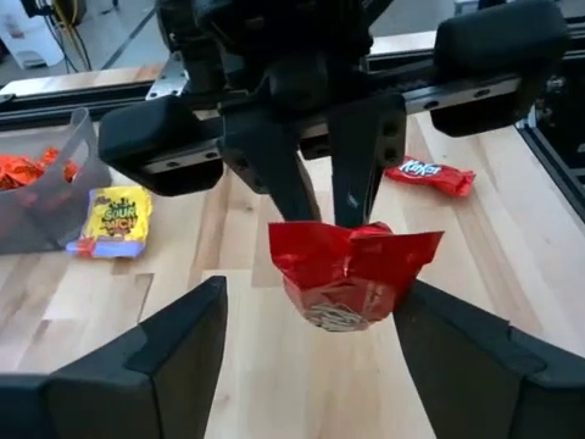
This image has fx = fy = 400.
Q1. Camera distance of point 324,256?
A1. 9.2 cm.

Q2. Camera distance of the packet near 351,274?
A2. 9.3 cm.

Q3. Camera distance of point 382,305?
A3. 10.2 cm.

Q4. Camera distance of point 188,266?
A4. 34.0 cm.

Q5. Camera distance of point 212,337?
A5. 8.7 cm.

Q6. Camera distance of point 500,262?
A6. 31.1 cm.

